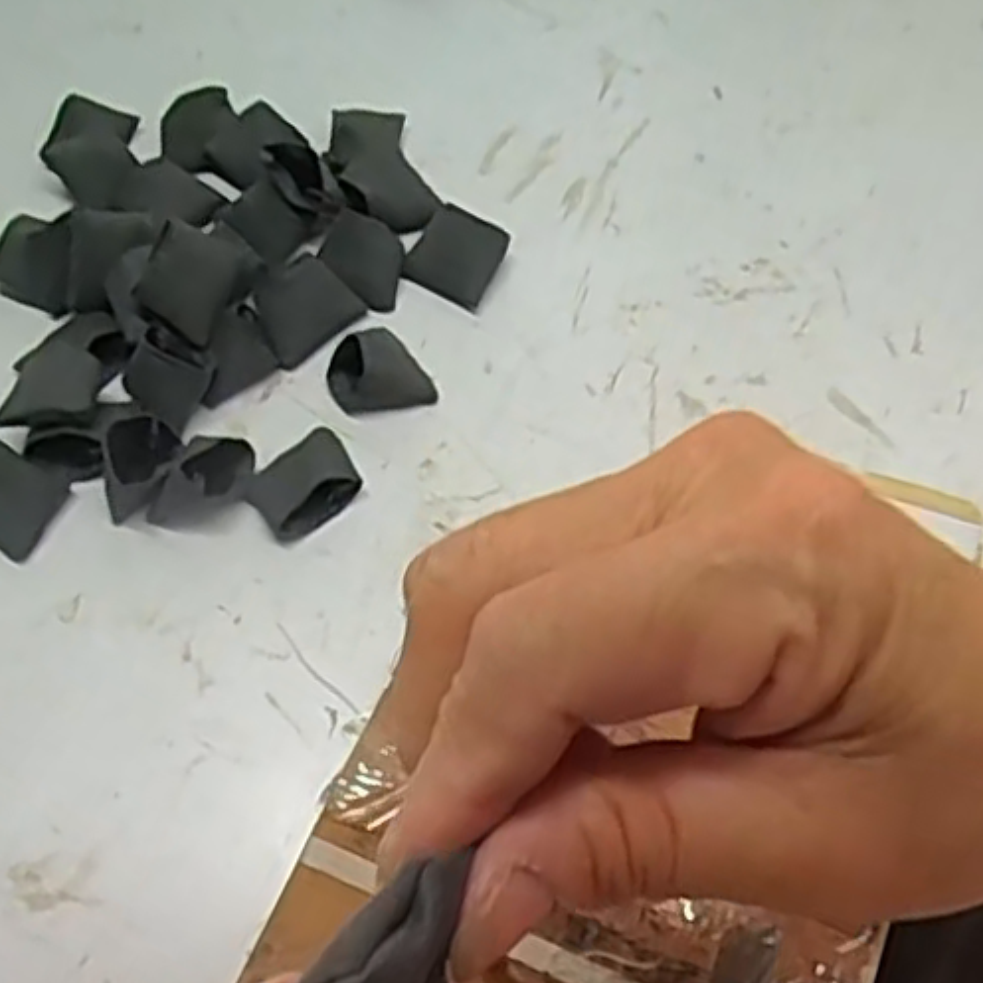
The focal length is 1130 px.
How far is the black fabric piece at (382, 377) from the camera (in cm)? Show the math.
Edges: (325, 381), (433, 381)
Actual span ≈ 4.4 cm
Span in pixels = 433 - 325 = 108 px
Depth = focal length * actual span / span in pixels = 1130 * 4.4 / 108 = 46.0 cm
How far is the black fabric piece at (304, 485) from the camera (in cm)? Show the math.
Edges: (262, 519), (349, 455)
Actual span ≈ 4.2 cm
Span in pixels = sqrt((349 - 262)^2 + (519 - 455)^2) = 108 px
Depth = focal length * actual span / span in pixels = 1130 * 4.2 / 108 = 43.9 cm
